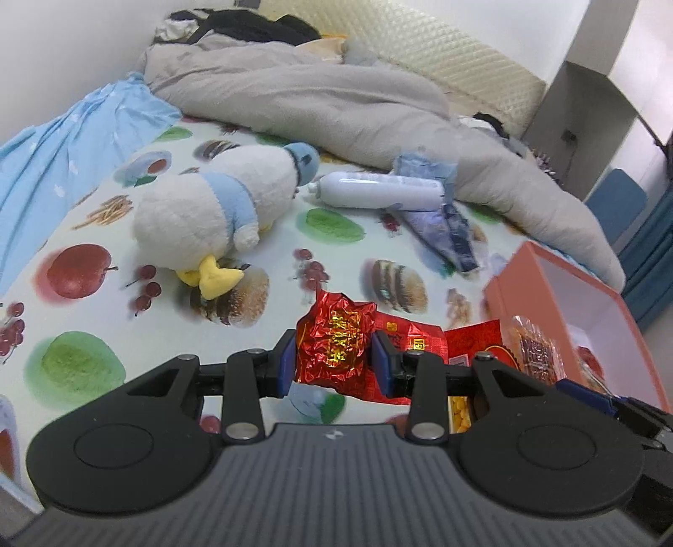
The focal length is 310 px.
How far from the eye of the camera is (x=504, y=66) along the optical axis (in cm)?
145.0

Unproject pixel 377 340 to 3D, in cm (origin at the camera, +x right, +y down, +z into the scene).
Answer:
(1.7, 3.2, 13.1)

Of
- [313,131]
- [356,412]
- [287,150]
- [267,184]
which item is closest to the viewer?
[356,412]

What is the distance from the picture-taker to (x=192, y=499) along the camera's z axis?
0.038m

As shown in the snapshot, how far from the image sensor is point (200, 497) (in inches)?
1.54

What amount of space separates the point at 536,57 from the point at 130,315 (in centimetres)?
235.0

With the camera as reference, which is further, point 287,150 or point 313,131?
point 313,131

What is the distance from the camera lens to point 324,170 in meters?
0.602

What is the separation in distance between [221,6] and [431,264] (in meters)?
2.116

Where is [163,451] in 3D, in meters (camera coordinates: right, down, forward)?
(-0.035, 0.037, 0.048)

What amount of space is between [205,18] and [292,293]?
70.11 inches

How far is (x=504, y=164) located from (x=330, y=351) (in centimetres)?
76.5

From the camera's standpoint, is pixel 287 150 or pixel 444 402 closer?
pixel 444 402

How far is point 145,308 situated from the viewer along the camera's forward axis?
0.278 metres

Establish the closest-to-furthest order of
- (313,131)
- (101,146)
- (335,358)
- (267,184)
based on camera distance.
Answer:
(335,358) → (267,184) → (101,146) → (313,131)

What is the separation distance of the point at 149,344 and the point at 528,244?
50.8 centimetres

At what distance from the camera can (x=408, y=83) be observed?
2.426 ft

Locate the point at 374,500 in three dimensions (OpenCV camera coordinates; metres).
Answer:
(0.006, 0.040, 0.042)

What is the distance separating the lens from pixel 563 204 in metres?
0.756

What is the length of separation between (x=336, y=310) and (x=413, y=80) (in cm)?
83.3

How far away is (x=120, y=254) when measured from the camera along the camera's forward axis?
1.014ft

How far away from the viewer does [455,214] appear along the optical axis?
53.6cm

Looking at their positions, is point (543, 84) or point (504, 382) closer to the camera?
point (504, 382)
